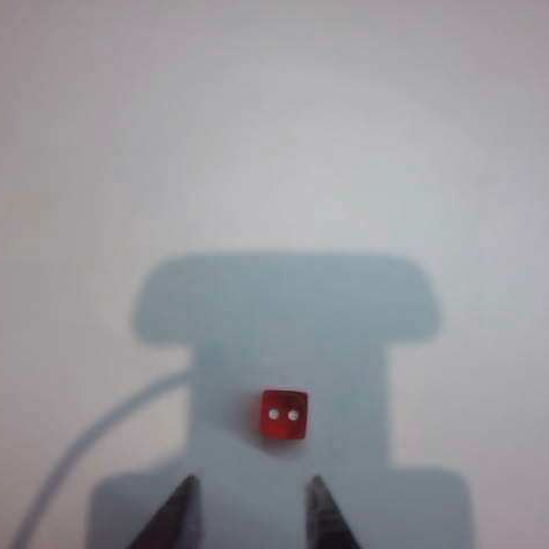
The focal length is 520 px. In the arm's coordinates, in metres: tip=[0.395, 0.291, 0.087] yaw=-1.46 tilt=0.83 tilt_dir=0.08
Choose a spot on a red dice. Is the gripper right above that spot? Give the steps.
Red dice: at (285, 408)
Where the gripper would land: (265, 458)
Offset right in the image ≈ 0.005 m
Offset up in the image ≈ 0.012 m
Image right, in the arm's axes = (cos(yaw), sin(yaw)) = (cos(-1.46), sin(-1.46)) = (0.111, -0.994)
Image up, in the arm's axes = (-sin(yaw), cos(yaw)) = (0.994, 0.111)
Move = offset right × image right + offset up × image up = 0.005 × (0.111, -0.994) + 0.012 × (0.994, 0.111) = (0.012, -0.004) m
Goal = tip + move = (0.395, 0.291) + (0.012, -0.004) = (0.407, 0.287) m
Length of the move = √(0.012² + (-0.004)²) = 0.013 m
Lined up (within 0.02 m)? 0.013 < 0.02, so yes
